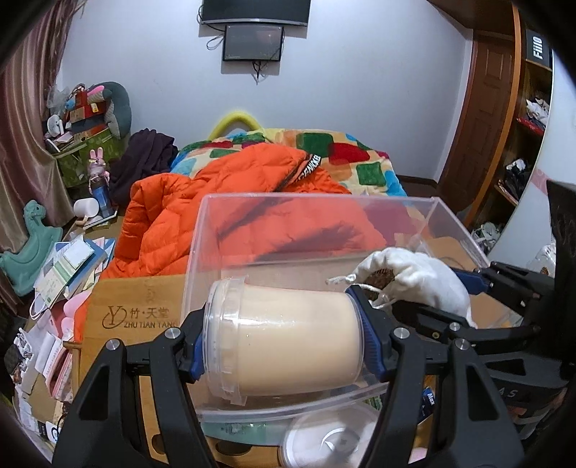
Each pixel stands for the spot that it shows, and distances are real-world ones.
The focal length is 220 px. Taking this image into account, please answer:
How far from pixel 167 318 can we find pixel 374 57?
6.544 ft

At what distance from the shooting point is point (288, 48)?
1.17 metres

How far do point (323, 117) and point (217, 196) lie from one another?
1707 mm

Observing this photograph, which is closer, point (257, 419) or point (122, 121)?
point (257, 419)

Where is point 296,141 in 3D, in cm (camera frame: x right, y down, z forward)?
(3.4, -38.3, 87.7)

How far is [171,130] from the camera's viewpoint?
1.39 m

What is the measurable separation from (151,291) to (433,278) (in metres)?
0.23

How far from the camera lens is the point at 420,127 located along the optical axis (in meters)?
1.71

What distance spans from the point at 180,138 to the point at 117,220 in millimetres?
1038

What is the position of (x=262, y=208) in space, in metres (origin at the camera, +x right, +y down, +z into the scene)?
(-0.021, -0.020, 0.186)

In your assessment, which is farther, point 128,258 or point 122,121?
point 122,121

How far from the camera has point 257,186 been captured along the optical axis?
29.7 centimetres

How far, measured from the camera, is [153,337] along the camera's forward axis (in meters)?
0.15

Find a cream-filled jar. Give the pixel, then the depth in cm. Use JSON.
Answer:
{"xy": [284, 346], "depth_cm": 7.7}

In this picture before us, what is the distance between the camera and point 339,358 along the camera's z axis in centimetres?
7.9

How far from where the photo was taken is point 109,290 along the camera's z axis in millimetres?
169

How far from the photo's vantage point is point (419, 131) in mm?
1746
